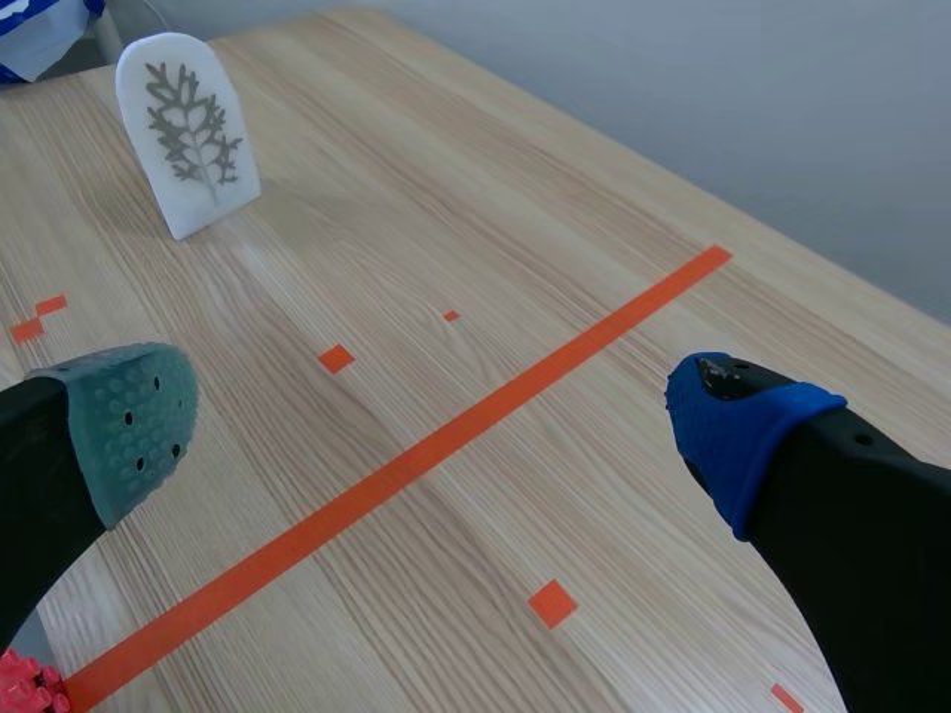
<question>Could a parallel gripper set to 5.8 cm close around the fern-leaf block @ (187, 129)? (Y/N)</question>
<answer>N</answer>
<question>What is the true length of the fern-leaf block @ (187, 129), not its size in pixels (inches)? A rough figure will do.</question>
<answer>I'd say 6 in.</answer>
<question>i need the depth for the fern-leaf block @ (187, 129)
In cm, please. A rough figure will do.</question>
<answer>It's about 45 cm away.</answer>
